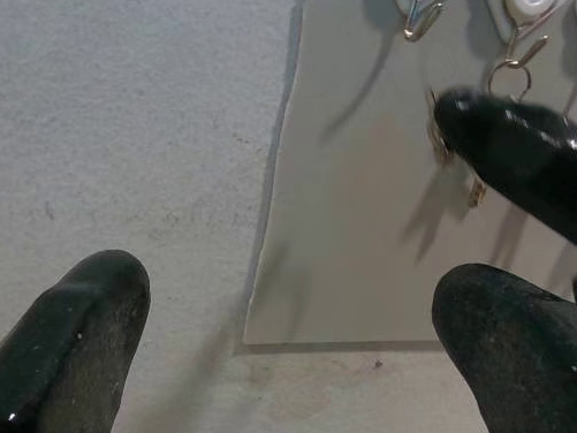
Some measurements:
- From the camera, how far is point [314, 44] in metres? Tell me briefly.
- 0.218 metres.
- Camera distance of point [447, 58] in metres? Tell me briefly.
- I'd estimate 0.239 metres.
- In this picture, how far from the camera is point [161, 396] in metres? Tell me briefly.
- That's 0.251 metres.
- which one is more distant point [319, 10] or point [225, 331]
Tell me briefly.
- Farther: point [225, 331]
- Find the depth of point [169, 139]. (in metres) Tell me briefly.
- I'd estimate 0.211 metres.
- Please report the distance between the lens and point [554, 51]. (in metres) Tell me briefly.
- Point [554, 51] sits about 0.256 metres away.
